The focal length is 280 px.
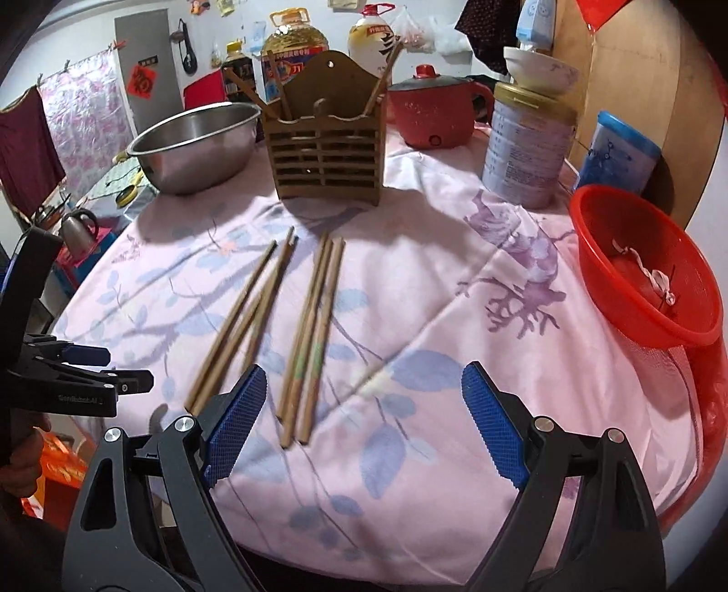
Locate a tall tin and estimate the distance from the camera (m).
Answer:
(528,150), 0.298 m

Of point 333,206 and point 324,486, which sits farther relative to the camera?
point 333,206

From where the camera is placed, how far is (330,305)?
0.246 meters

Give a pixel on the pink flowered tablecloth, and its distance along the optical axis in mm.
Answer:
(455,292), 253 mm

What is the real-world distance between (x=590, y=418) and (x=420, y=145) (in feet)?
1.622

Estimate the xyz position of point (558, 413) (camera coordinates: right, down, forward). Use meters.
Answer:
(0.148, 0.094, 0.162)

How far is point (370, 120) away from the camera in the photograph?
26.4 cm

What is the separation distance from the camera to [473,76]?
2.646 ft

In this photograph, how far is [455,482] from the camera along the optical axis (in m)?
0.143

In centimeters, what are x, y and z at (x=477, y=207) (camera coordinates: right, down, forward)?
(15.3, -11.5, 35.0)

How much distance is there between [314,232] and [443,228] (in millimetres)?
151

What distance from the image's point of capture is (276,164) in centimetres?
32.0

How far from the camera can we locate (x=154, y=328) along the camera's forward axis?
0.227 metres

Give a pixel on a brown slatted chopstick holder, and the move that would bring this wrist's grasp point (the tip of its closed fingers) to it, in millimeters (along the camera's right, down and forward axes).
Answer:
(326, 155), offset (-48, -198, 174)

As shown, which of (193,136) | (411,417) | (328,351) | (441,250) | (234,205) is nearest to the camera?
(411,417)

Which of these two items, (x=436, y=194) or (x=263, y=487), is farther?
(x=436, y=194)

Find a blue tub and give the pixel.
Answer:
(624, 155)

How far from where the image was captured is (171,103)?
191.8 cm

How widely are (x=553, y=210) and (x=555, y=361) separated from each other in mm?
260

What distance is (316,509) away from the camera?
132mm

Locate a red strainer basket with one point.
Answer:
(646,269)

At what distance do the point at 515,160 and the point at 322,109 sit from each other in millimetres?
265

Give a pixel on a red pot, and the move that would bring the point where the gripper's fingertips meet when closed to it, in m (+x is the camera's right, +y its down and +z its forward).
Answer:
(437, 114), offset (0.123, -0.340, 0.271)
